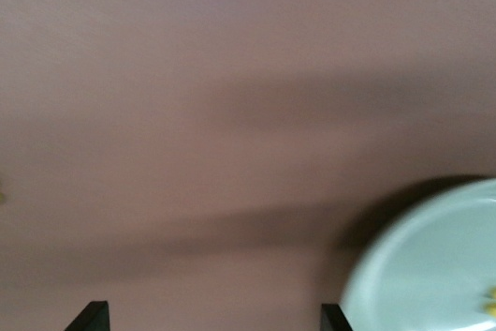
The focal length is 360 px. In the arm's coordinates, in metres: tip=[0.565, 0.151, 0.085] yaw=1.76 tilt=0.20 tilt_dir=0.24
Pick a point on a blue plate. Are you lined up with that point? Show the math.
Blue plate: pixel (415, 300)
Spot straight below the gripper: (223, 226)
Gap right in the picture: about 0.140 m
Gap up in the picture: about -0.061 m
Picture right, in the arm's axes = (cos(yaw), sin(yaw)) = (cos(1.76), sin(1.76)) = (-0.188, 0.982)
Picture up, in the arm's axes = (-sin(yaw), cos(yaw)) = (-0.982, -0.188)
Move = gap right * picture right + gap up * picture up = 0.140 * (-0.188, 0.982) + (-0.061) * (-0.982, -0.188) = (0.034, 0.149) m
Goal = tip + move = (0.565, 0.151) + (0.034, 0.149) = (0.599, 0.300) m
Distance to move = sqrt(0.034^2 + 0.149^2) = 0.153 m
Lined up (within 0.02 m)? 0.153 >= 0.02, so no
